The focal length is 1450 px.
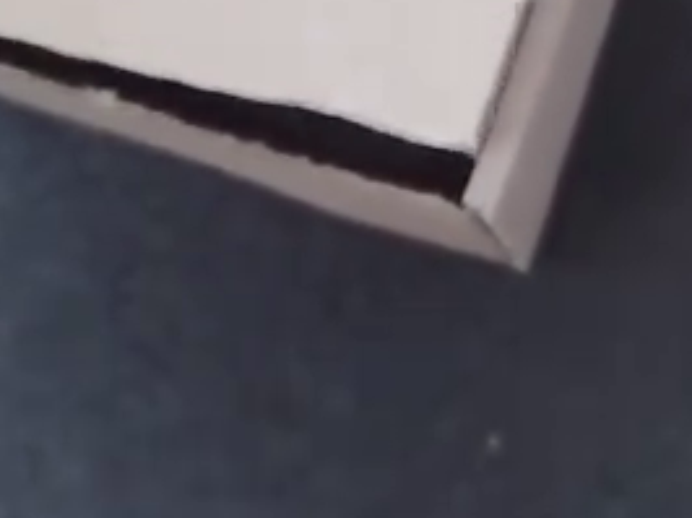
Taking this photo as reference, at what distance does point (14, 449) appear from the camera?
14.47 inches

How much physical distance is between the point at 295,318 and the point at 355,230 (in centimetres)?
2.6

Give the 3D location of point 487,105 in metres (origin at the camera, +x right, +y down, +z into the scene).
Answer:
(0.025, -0.027, 0.252)

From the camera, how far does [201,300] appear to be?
14.26 inches

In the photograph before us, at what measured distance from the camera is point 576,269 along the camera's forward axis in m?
0.34

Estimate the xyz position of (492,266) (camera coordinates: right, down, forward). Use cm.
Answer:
(3.6, 0.2, 34.8)

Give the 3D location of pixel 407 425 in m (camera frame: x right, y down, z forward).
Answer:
(0.015, 0.041, 0.348)

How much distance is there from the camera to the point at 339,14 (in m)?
0.26

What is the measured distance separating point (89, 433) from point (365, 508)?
7.4 cm

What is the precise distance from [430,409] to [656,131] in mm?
88

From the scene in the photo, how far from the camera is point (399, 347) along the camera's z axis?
1.150ft

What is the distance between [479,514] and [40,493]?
0.11 m

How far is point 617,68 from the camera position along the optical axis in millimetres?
348

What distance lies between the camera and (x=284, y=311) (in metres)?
0.36

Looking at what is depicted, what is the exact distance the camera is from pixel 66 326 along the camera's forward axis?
0.37m

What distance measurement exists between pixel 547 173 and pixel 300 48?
0.276ft

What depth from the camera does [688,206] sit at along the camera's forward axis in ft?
1.12
